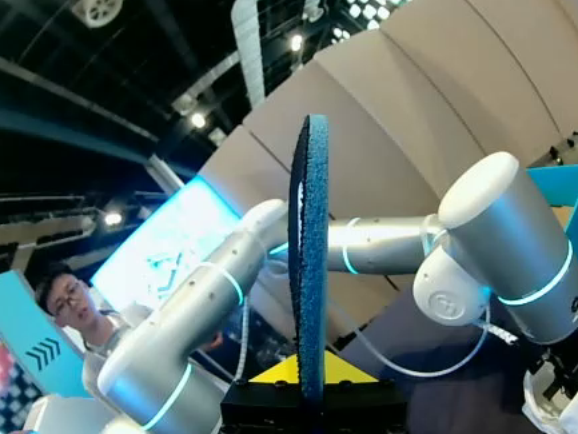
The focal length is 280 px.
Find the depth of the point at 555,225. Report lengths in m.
0.16 m or so.

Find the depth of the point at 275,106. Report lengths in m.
1.85 m or so.

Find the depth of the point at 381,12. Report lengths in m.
4.15 m or so.

